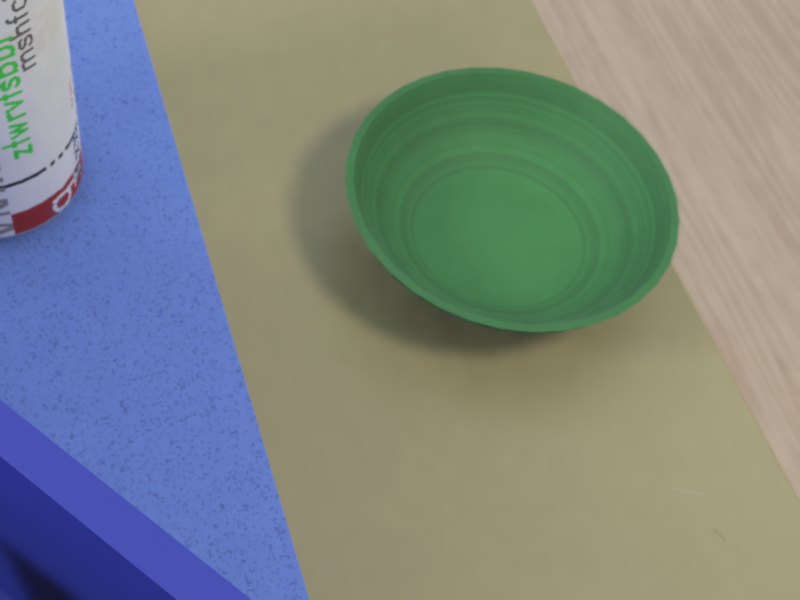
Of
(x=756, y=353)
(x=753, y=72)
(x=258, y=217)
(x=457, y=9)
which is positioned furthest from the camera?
(x=753, y=72)

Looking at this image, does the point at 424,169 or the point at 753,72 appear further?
the point at 753,72

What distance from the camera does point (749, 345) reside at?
3.977 ft

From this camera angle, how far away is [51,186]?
0.410 meters

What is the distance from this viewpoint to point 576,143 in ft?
1.520

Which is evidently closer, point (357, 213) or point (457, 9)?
point (357, 213)

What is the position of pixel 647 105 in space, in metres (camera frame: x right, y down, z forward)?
(0.295, -0.232, 1.392)

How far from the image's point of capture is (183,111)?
46.7 cm

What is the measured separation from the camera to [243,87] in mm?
479

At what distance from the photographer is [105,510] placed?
0.795ft

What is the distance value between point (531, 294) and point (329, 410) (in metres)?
0.090

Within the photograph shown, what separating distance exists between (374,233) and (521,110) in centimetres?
9.1

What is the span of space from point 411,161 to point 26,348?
15.9 centimetres

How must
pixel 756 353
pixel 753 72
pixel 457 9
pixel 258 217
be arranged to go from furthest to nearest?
pixel 753 72, pixel 756 353, pixel 457 9, pixel 258 217

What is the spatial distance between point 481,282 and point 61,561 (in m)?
0.206

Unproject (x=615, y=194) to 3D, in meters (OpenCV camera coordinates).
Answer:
(0.084, -0.041, 0.454)

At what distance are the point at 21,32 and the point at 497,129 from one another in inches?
7.57

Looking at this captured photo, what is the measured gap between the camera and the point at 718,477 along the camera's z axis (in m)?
0.406

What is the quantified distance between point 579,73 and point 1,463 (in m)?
1.236

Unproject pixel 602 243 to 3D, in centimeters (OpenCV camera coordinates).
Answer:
(7.8, -2.2, 44.8)

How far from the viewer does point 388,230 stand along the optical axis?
432 mm

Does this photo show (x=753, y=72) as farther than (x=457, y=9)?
Yes

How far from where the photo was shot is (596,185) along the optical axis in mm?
459
